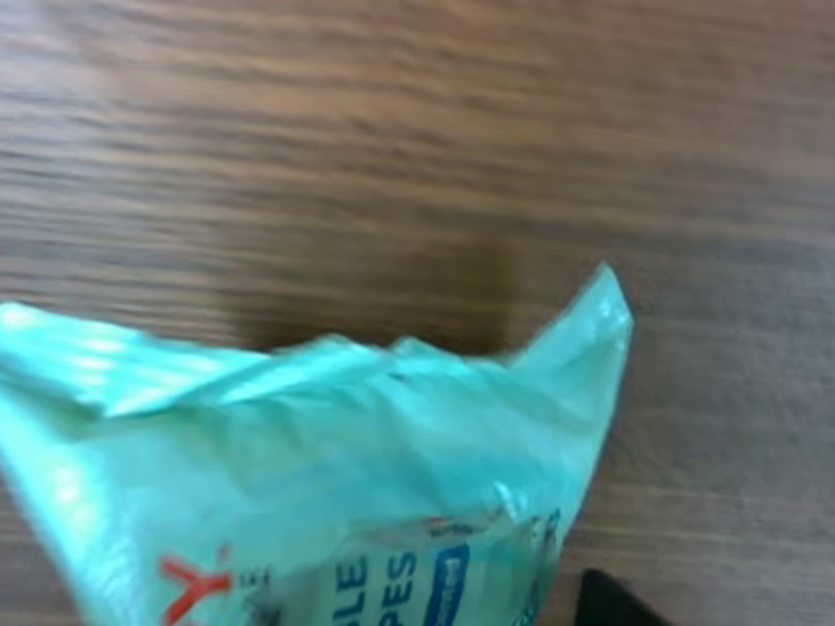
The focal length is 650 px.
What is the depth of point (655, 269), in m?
0.112
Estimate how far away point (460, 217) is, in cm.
10.8
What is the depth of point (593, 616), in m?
0.084
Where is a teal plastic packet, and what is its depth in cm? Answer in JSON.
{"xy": [304, 502], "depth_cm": 6.9}
